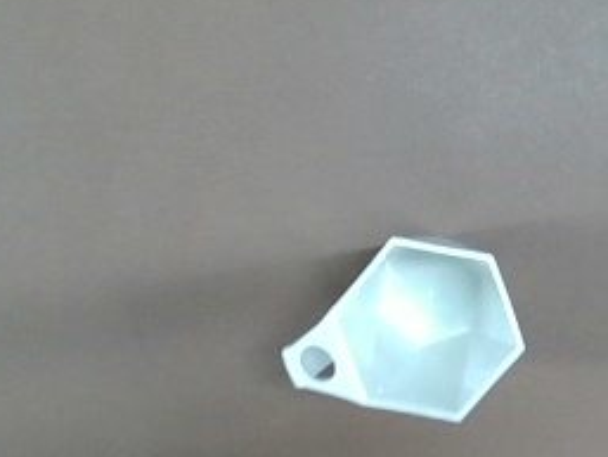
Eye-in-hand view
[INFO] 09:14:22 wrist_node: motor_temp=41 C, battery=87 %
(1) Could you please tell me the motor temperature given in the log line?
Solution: The motor temperature in the log line is 41 C.
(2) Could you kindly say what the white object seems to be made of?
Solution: It seems to be made of smooth plastic.
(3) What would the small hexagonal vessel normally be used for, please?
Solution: Holding or scooping small amounts
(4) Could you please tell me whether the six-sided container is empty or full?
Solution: It looks empty
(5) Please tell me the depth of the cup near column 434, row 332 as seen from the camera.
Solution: ~473 millimetres
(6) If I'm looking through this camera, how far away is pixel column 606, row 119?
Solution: ~474 millimetres
